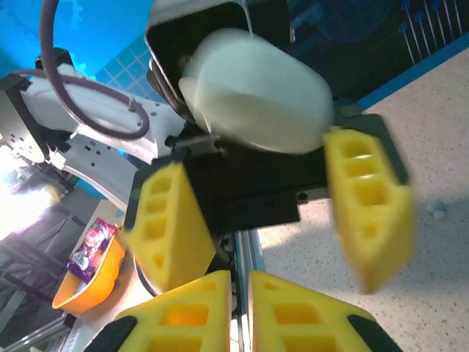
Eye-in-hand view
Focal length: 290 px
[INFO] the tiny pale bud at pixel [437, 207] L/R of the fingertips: right
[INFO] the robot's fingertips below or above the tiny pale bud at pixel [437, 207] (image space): below
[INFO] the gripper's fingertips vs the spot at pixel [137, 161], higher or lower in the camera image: lower
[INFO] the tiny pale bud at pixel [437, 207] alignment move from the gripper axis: 261 mm to the right, 125 mm down
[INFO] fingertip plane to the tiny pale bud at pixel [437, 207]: 250 mm
